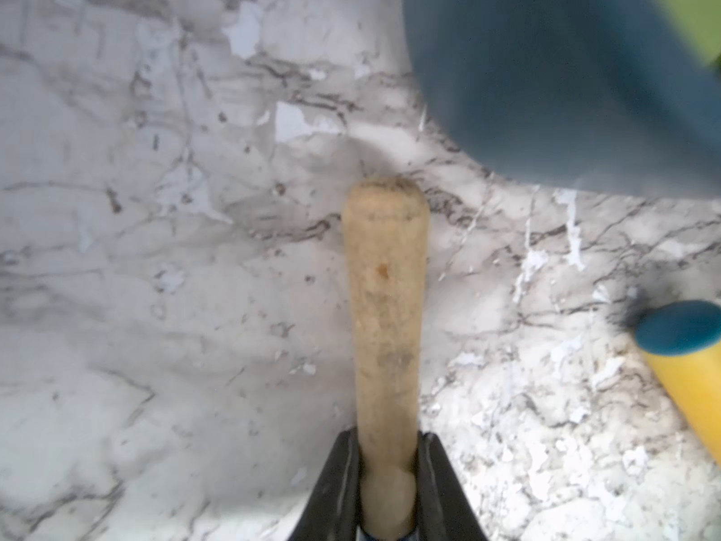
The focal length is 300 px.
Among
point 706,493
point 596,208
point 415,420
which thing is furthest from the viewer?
point 706,493

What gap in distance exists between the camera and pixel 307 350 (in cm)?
9.4

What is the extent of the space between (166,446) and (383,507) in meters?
0.07

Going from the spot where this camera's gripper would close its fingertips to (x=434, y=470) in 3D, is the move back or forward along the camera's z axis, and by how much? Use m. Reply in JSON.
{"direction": "back", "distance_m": 0.020}

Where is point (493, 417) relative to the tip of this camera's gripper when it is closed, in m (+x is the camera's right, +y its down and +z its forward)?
(0.040, -0.003, 0.010)

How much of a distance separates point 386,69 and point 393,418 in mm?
90

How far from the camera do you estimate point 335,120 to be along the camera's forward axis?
88mm

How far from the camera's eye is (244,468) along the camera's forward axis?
96 millimetres

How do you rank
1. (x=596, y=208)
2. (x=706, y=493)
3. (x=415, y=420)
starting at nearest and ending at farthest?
(x=415, y=420)
(x=596, y=208)
(x=706, y=493)

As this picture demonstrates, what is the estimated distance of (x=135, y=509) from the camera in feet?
0.31

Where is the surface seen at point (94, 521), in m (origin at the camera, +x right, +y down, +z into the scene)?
(-0.077, 0.068, 0.093)

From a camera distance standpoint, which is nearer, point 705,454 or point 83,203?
point 83,203

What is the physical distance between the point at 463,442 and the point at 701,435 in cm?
8.6

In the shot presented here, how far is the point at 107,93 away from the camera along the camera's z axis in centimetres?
8.2

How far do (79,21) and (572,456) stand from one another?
196 mm

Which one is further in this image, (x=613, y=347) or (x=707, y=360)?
(x=613, y=347)

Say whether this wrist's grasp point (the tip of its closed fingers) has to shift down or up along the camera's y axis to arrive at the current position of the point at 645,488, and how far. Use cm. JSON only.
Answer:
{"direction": "down", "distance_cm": 3.3}

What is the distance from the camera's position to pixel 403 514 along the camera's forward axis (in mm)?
76

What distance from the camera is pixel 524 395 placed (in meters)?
0.10

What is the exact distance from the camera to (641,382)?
0.11 metres

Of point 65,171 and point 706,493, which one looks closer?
point 65,171

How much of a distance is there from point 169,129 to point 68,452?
8.8cm

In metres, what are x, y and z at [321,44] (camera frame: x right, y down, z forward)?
(-0.010, -0.058, 0.085)

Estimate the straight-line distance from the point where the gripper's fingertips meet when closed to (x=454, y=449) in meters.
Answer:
0.03

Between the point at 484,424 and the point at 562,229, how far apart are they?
0.07m

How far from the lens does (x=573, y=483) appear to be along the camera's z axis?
111 millimetres

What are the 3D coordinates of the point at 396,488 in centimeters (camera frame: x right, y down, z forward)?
(1.0, 5.3, 7.7)
